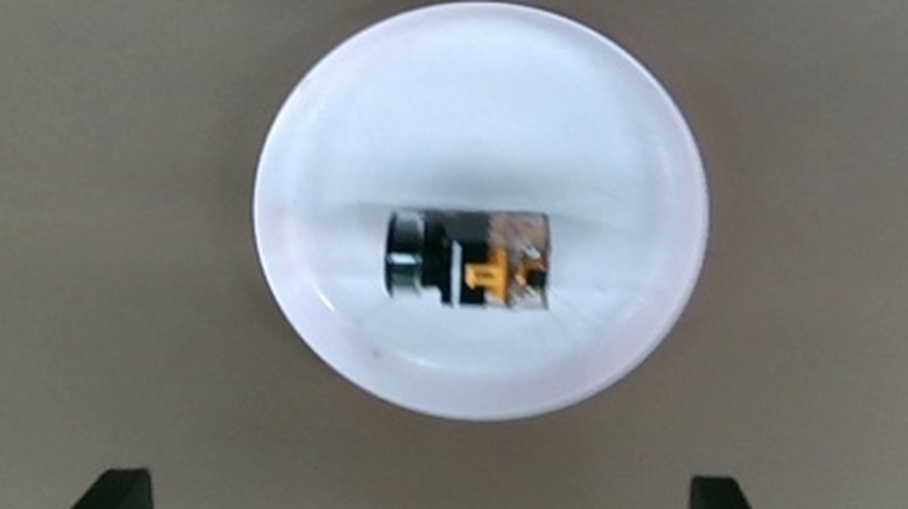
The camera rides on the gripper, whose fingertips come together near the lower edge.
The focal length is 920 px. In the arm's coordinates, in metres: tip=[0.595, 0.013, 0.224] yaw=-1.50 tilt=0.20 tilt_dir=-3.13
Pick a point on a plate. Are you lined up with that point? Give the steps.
Plate: at (484, 107)
Where the gripper would land: (463, 141)
Gap right in the picture: about 0.009 m
Gap up in the picture: about 0.015 m
Picture right, in the arm's axes = (cos(yaw), sin(yaw)) = (cos(-1.50), sin(-1.50)) = (0.071, -0.997)
Picture up, in the arm's axes = (-sin(yaw), cos(yaw)) = (0.997, 0.071)
Move = gap right * picture right + gap up * picture up = 0.009 * (0.071, -0.997) + 0.015 * (0.997, 0.071) = (0.016, -0.008) m
Goal = tip + move = (0.595, 0.013) + (0.016, -0.008) = (0.611, 0.005) m
Distance to move = sqrt(0.016^2 + (-0.008)^2) = 0.018 m
Lined up (within 0.02 m)? 0.018 < 0.02, so yes
